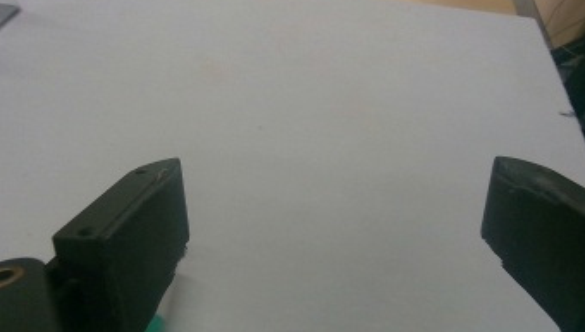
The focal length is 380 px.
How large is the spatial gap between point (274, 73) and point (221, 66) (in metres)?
0.038

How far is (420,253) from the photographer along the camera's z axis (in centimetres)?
17.9

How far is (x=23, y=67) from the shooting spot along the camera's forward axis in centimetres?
26.3

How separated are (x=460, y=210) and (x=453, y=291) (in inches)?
1.85

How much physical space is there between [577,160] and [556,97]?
6.2 cm

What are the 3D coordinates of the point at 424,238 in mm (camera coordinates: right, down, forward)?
(67, 36, 185)

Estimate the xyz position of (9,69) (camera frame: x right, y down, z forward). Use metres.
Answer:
(-0.190, -0.065, 0.262)

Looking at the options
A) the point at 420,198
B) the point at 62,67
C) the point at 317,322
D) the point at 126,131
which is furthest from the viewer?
the point at 62,67

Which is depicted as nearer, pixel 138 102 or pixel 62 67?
pixel 138 102

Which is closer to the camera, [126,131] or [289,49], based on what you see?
[126,131]

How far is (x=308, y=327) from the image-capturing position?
15.6 cm

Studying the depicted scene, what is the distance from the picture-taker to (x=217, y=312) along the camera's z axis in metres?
0.160

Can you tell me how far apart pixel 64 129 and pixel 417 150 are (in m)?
0.210

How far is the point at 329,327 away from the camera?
0.156 meters

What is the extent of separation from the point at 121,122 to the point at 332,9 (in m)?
0.199

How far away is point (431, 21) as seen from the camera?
318 millimetres

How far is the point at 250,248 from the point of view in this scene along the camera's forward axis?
0.180 m

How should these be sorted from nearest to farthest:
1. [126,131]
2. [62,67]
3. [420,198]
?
[420,198]
[126,131]
[62,67]

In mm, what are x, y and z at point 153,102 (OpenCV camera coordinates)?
(-88, -40, 244)

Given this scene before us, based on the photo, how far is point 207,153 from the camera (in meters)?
0.218

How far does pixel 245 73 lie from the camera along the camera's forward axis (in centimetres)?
26.5

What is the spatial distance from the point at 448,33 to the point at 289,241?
23.2cm

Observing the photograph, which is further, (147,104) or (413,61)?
(413,61)
